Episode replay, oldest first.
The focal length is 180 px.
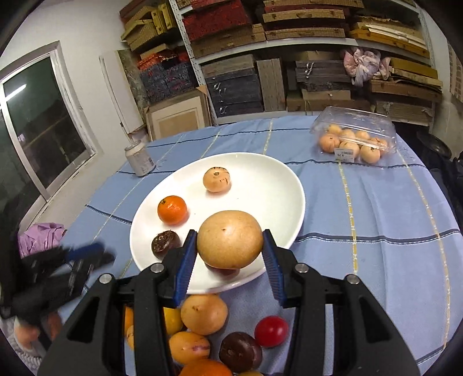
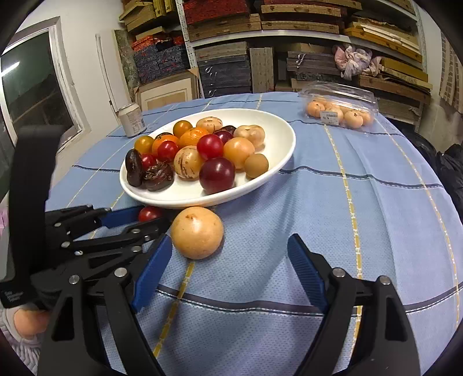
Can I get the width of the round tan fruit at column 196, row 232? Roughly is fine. roughly 45 mm
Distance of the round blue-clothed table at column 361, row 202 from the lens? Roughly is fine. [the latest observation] roughly 159 mm
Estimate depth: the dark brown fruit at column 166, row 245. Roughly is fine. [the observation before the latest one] roughly 209 mm
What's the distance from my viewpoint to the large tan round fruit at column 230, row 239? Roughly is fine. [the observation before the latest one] roughly 100 mm
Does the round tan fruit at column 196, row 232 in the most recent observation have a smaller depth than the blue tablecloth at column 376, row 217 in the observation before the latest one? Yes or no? yes
